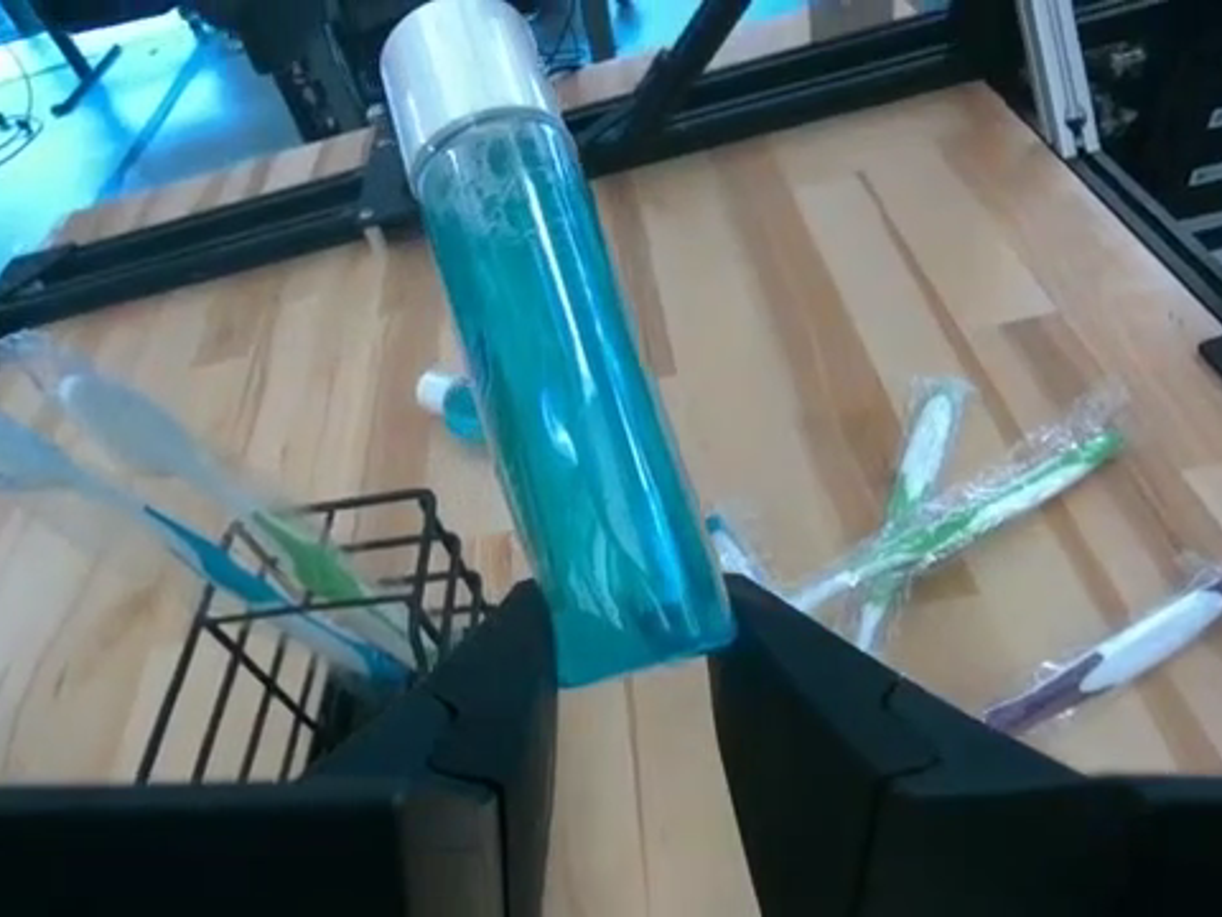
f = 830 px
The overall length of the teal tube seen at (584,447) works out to sixty-seven millimetres.
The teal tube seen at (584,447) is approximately twenty millimetres in width.
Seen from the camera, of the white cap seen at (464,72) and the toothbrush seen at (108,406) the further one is the toothbrush.
